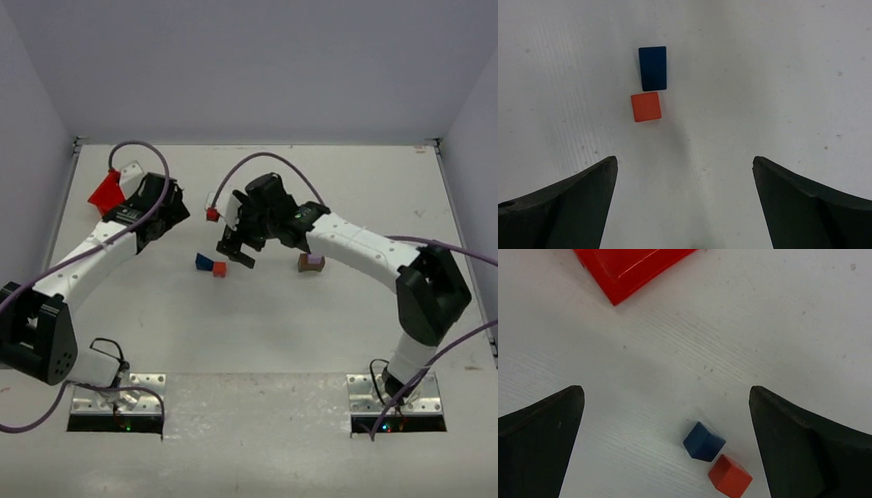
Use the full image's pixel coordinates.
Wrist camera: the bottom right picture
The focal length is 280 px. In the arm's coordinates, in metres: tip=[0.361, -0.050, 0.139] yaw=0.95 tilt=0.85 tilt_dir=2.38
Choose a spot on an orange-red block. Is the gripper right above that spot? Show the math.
Orange-red block: pixel (729, 477)
Going straight down, the gripper lands at: (647, 383)
Gap right in the picture ≈ 0.082 m
Gap up in the picture ≈ -0.092 m
Picture right, in the arm's axes = (cos(yaw), sin(yaw)) = (cos(0.95), sin(0.95)) = (0.582, 0.813)
Picture up, in the arm's axes = (-sin(yaw), cos(yaw)) = (-0.813, 0.582)
Move = gap right × picture right + gap up × picture up = 0.082 × (0.582, 0.813) + (-0.092) × (-0.813, 0.582) = (0.123, 0.013) m
Goal = tip + move = (0.361, -0.050) + (0.123, 0.013) = (0.484, -0.037) m
Distance to move = √(0.123² + 0.013²) = 0.124 m
Lined up (within 0.02 m)? 0.124 ≥ 0.02, so no
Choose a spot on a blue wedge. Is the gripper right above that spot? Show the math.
Blue wedge: pixel (703, 441)
Going straight down, the gripper lands at: (647, 383)
Gap right in the picture ≈ 0.052 m
Gap up in the picture ≈ -0.052 m
Picture right, in the arm's axes = (cos(yaw), sin(yaw)) = (cos(0.95), sin(0.95)) = (0.582, 0.813)
Picture up, in the arm's axes = (-sin(yaw), cos(yaw)) = (-0.813, 0.582)
Move = gap right × picture right + gap up × picture up = 0.052 × (0.582, 0.813) + (-0.052) × (-0.813, 0.582) = (0.073, 0.012) m
Goal = tip + move = (0.361, -0.050) + (0.073, 0.012) = (0.434, -0.038) m
Distance to move = √(0.073² + 0.012²) = 0.074 m
Lined up (within 0.02 m)? 0.074 ≥ 0.02, so no
